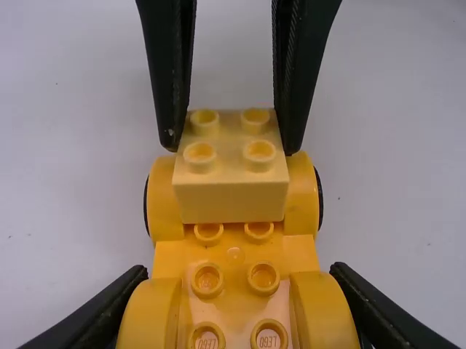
Query: Compute the distance from the fingertips to the block located at 230,178. Use centimeters. Round it.
Result: 4 centimetres
